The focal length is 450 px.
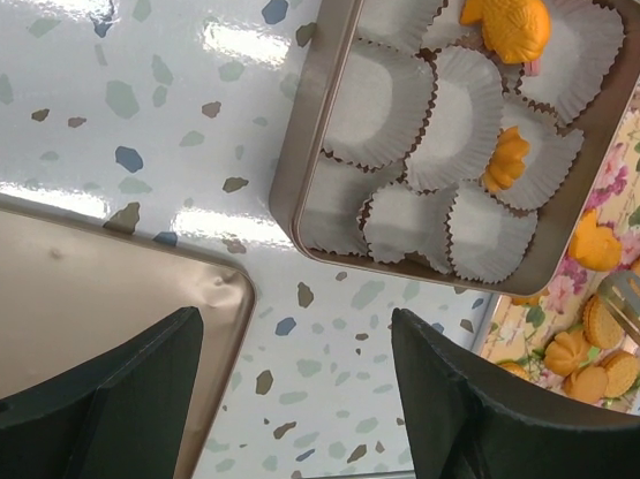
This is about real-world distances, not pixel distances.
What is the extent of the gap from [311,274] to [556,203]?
0.566 feet

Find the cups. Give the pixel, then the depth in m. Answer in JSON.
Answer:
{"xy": [393, 90], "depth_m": 0.275}

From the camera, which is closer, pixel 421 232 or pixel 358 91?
pixel 358 91

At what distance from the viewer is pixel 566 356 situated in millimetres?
374

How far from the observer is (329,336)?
32.2cm

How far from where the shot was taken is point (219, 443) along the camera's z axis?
32.2cm

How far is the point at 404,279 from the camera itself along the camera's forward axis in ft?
1.075

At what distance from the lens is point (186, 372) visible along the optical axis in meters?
0.130

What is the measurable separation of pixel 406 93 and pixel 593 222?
0.195m

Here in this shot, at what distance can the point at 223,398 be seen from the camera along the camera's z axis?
310 mm

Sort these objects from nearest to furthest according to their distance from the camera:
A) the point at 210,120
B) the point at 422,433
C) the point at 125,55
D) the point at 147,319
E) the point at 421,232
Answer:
the point at 422,433 → the point at 125,55 → the point at 210,120 → the point at 147,319 → the point at 421,232

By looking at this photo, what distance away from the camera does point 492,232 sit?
334 millimetres

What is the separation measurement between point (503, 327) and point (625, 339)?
152mm

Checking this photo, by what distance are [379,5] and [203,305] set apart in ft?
0.688

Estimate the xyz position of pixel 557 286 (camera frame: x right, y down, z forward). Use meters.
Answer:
(0.197, 0.039, 0.371)

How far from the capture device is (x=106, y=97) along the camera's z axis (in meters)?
0.233

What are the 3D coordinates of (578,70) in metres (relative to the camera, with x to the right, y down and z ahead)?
(0.171, -0.112, 0.295)

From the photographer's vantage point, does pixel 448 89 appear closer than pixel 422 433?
No
